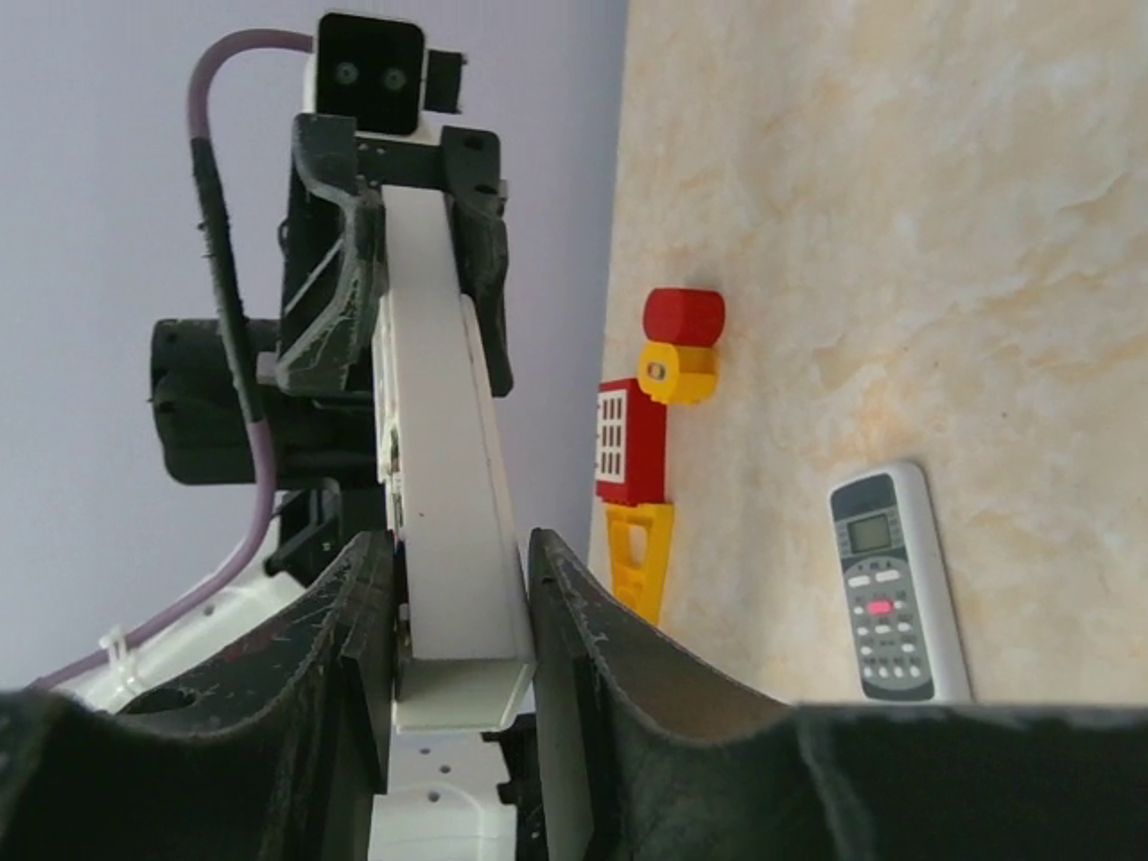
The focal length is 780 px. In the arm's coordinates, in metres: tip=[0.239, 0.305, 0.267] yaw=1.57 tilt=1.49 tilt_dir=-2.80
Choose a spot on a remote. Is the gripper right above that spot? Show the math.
Remote: at (449, 431)
Going straight down, the gripper lands: right of the image
Error right in the image ≈ 0.005 m, ignoring height (the point only appears left of the landing spot because of the viewpoint)
Error up in the image ≈ 0.021 m
Image right, in the arm's axes = (cos(yaw), sin(yaw)) = (cos(1.57), sin(1.57)) = (0.001, 1.000)
Image up, in the arm's axes = (-sin(yaw), cos(yaw)) = (-1.000, 0.001)
Move = error right * image right + error up * image up = 0.005 * (0.001, 1.000) + 0.021 * (-1.000, 0.001) = (-0.021, 0.005) m
New position = tip + move = (0.239, 0.305) + (-0.021, 0.005) = (0.218, 0.310) m
Distance to move = sqrt((-0.021)^2 + 0.005^2) = 0.022 m
Lined up (within 0.02 m)? 0.022 >= 0.02, so no
